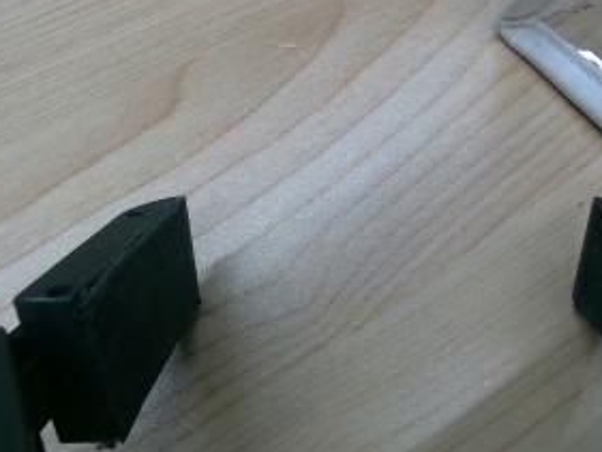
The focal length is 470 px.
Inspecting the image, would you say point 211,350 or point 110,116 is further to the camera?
point 110,116

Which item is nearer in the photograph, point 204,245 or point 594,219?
point 594,219

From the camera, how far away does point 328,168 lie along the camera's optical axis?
0.114 metres

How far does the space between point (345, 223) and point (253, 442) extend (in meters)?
0.049

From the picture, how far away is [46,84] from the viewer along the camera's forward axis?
0.133 m

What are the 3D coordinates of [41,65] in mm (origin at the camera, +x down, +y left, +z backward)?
(-44, 70, -136)

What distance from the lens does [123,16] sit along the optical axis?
141 millimetres

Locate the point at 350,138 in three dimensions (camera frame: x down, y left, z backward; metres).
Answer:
(-0.022, -0.013, -0.117)

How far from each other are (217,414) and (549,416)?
0.213 feet

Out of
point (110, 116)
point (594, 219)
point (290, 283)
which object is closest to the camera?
point (594, 219)

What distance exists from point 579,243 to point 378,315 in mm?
49

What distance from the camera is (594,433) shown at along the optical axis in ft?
0.269

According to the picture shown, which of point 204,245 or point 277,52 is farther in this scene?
point 277,52

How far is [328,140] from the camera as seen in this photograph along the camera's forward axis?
117 mm

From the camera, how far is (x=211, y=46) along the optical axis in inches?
5.26

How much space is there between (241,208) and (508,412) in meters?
0.072

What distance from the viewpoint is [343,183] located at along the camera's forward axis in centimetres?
11.2

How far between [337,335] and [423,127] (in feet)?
0.186

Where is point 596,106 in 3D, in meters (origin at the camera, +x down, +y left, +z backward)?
(-0.030, -0.074, -0.109)

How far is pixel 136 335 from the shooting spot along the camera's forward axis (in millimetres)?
75

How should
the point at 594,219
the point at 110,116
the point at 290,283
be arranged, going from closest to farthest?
1. the point at 594,219
2. the point at 290,283
3. the point at 110,116

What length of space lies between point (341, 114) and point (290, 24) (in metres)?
0.035

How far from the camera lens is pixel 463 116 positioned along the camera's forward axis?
0.116 m
